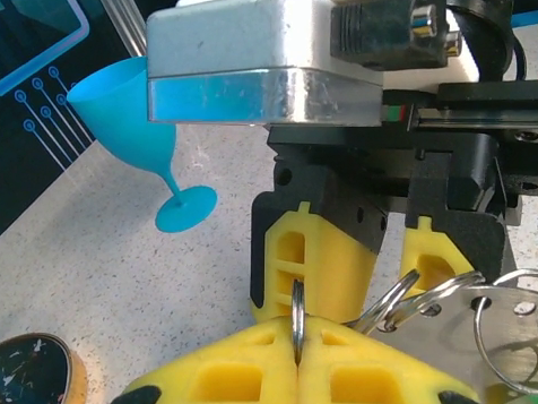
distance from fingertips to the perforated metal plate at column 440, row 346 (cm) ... 4.5
